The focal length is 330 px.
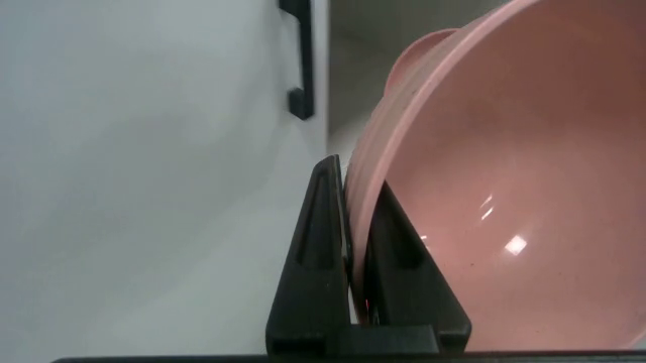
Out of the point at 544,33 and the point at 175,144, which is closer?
the point at 544,33

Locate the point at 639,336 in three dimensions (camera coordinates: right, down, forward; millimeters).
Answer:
(127, 60, 130)

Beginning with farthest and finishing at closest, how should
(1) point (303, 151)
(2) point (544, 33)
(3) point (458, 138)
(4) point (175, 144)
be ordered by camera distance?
(1) point (303, 151)
(4) point (175, 144)
(3) point (458, 138)
(2) point (544, 33)

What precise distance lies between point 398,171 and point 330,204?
0.165 ft

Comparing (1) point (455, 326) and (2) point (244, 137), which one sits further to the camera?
(2) point (244, 137)

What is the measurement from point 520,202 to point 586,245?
0.034 meters

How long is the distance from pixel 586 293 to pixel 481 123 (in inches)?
3.53

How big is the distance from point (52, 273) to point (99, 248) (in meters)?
0.029

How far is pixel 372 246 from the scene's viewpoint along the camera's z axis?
82mm

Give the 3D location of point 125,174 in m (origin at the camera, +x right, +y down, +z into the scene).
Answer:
(-0.123, -0.007, 0.205)

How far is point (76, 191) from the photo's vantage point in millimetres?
190

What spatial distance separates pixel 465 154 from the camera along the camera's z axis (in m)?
0.145

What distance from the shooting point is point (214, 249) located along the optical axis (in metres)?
0.315

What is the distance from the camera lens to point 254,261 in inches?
15.16

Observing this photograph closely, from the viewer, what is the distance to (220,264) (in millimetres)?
339

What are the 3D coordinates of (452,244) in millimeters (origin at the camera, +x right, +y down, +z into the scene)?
(62, 28, 154)

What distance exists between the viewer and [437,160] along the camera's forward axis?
5.57 inches

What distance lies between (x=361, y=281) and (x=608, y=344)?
125 mm

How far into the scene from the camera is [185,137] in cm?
21.9

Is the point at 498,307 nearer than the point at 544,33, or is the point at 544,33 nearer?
the point at 544,33

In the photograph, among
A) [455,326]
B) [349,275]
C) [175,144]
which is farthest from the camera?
[175,144]

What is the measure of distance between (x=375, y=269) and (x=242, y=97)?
7.41 inches

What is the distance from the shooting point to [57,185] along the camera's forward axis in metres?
0.180
